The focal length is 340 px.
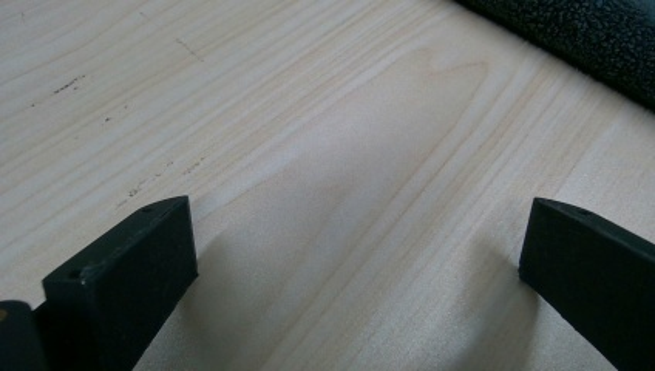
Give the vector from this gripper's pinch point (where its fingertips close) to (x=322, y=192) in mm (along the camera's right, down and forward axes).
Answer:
(-12, -4, -5)

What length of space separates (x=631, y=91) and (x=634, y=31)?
21 mm

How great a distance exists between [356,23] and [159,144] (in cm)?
9.4

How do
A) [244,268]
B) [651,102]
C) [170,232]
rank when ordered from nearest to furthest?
[170,232]
[244,268]
[651,102]

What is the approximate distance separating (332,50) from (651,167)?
12.0 centimetres

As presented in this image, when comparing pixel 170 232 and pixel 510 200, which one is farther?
pixel 510 200

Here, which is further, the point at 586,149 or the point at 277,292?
the point at 586,149

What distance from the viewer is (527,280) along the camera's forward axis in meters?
0.093

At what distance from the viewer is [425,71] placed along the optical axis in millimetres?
132

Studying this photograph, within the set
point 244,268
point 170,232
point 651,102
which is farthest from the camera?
point 651,102

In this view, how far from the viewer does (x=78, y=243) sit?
0.327ft

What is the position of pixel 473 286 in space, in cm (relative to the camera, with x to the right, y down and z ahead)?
(4.2, 2.9, 9.4)

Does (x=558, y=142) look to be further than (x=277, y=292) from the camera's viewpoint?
Yes

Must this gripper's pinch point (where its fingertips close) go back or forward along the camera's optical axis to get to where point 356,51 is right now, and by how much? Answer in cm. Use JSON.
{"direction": "forward", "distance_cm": 2.4}

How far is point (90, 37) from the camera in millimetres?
140

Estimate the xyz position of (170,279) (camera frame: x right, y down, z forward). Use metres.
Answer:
(-0.034, 0.021, 0.074)

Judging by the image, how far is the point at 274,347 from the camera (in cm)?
8.7

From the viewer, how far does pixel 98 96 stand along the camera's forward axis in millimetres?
126

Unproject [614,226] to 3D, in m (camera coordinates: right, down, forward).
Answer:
(0.058, 0.008, 0.067)

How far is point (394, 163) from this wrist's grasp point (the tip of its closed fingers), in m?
0.019

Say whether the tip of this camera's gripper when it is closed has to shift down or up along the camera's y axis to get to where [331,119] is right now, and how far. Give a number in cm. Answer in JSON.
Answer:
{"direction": "up", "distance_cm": 3.0}

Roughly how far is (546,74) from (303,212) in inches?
4.35

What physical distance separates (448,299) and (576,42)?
11.3 cm

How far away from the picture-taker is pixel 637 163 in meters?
0.113

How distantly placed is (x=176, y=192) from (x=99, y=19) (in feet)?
0.325

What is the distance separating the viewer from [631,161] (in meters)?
0.113

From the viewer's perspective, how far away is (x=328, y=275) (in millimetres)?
95
